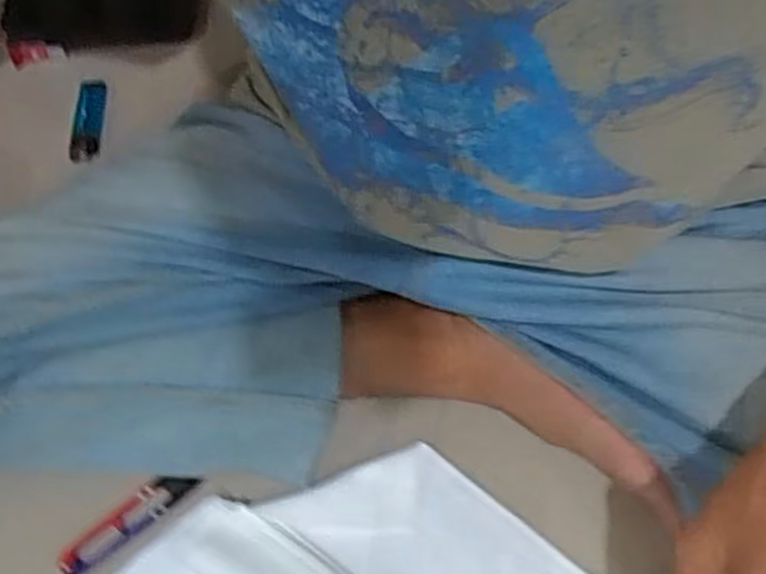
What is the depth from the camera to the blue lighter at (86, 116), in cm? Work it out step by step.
Edges: (94, 79), (82, 162)
Actual span across the line of sight ≈ 7.3 cm
Apparent span = √((94 − 82)² + (162 − 79)²) = 84 px
Focal length ≈ 750 px
Distance from the camera = focal length × actual span / apparent span = 750 × 7.3 / 84 = 65.2 cm
